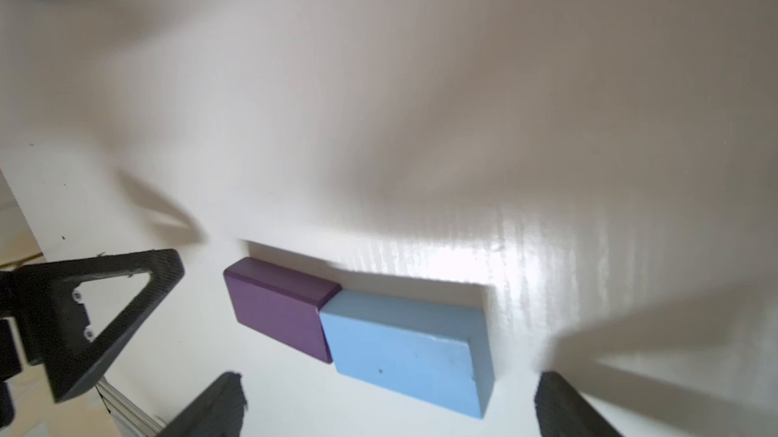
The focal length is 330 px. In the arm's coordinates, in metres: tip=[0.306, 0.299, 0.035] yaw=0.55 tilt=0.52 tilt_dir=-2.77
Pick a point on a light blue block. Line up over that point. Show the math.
Light blue block: at (408, 352)
Going straight down, the gripper lands at: (409, 359)
Gap right in the picture ≈ -0.001 m
Gap up in the picture ≈ 0.003 m
Picture right, in the arm's axes = (cos(yaw), sin(yaw)) = (cos(0.55), sin(0.55)) = (0.853, 0.523)
Picture up, in the arm's axes = (-sin(yaw), cos(yaw)) = (-0.523, 0.853)
Move = gap right × picture right + gap up × picture up = -0.001 × (0.853, 0.523) + 0.003 × (-0.523, 0.853) = (-0.002, 0.002) m
New position = tip + move = (0.306, 0.299) + (-0.002, 0.002) = (0.304, 0.301) m
Distance to move = √((-0.002)² + 0.002²) = 0.003 m
Already lined up (within 0.02 m)? 0.003 < 0.02, so yes
